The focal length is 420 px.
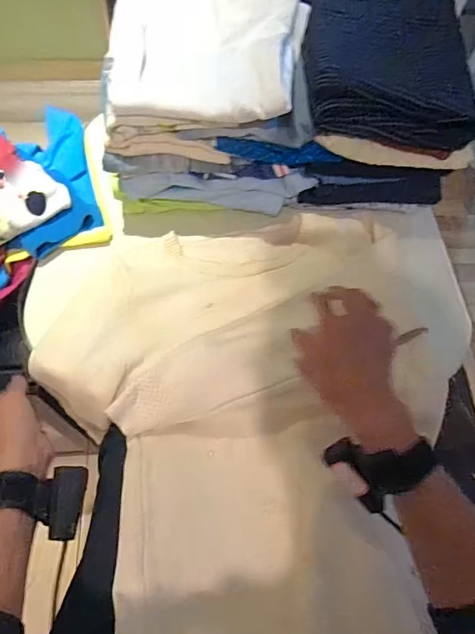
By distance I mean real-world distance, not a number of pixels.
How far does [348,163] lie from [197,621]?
0.566 m

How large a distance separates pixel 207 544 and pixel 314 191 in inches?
18.80

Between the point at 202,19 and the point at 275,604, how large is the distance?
0.678 m

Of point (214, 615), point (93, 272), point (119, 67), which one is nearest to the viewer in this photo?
point (214, 615)

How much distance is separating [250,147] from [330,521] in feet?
1.531

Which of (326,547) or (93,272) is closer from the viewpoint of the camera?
(326,547)

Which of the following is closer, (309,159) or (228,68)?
(228,68)

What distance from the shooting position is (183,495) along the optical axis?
1.630 feet

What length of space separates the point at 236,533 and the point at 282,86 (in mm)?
508

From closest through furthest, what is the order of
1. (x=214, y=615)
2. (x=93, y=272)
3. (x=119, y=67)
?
(x=214, y=615) < (x=119, y=67) < (x=93, y=272)

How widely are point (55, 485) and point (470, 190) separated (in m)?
1.478

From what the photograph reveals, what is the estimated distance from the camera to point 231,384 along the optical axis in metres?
0.514

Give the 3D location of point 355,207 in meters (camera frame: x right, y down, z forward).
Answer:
(0.175, -0.162, 0.660)

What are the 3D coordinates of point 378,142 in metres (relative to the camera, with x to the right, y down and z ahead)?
(0.172, -0.214, 0.551)

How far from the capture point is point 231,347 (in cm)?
52.6

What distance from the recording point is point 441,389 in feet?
1.777

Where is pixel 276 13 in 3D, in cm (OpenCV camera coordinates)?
(4.6, -36.4, 54.0)

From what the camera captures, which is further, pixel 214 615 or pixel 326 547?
pixel 326 547

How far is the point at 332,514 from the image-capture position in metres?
0.506

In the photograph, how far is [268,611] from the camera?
441 mm

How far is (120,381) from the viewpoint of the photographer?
0.499 metres

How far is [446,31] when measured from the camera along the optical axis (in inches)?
22.44

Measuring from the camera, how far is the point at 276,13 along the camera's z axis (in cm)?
54.0
